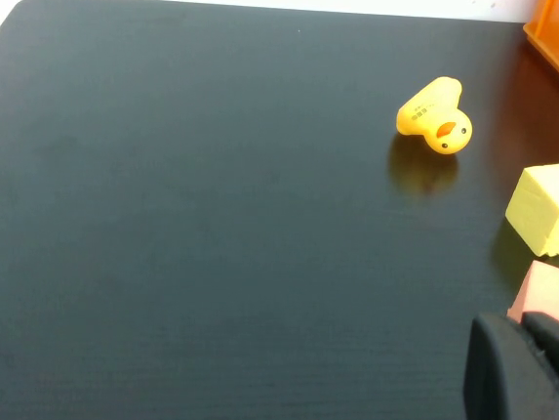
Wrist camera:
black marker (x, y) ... black marker not found
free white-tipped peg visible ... no
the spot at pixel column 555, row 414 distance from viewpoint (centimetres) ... 8
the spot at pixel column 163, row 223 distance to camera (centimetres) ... 32
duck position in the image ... column 435, row 116
